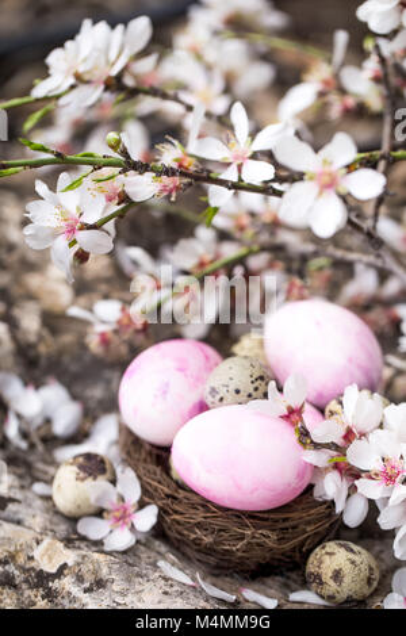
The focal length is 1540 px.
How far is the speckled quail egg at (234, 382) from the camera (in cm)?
66.0
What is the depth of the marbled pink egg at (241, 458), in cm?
63.9
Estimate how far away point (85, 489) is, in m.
0.675
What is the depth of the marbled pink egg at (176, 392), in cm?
67.4
